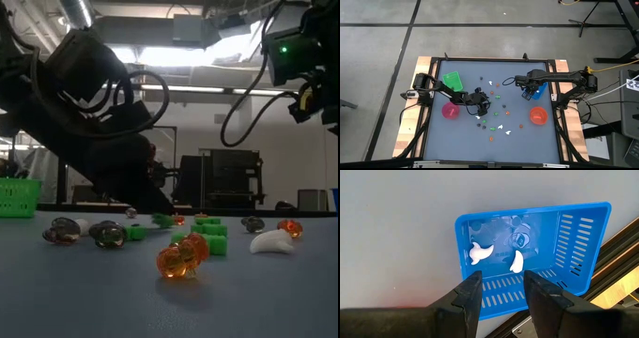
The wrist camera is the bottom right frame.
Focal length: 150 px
Is the blue tray at (583, 240) right of the gripper or left of it?
A: right B: left

A

Still short of the blue tray at (583, 240) after the jaws advance 59 mm straight ahead?
A: No B: Yes

B

